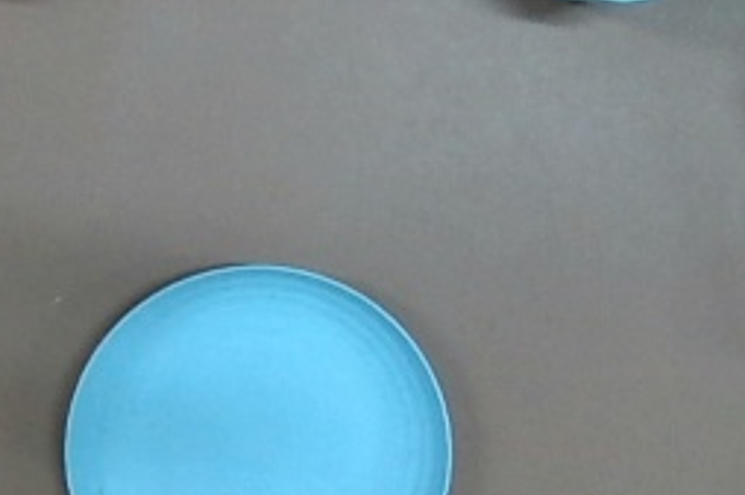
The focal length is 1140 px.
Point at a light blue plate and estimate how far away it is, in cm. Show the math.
Location: (259, 449)
Endpoints: (63, 452), (453, 452)
Apparent span = 453 − 63 = 390 px
True span ≈ 20.6 cm
Distance = focal length × true span ÷ apparent span = 1140 × 20.6 ÷ 390 = 60.2 cm
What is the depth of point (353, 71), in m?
0.588
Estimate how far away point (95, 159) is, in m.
0.593
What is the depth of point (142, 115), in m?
0.590
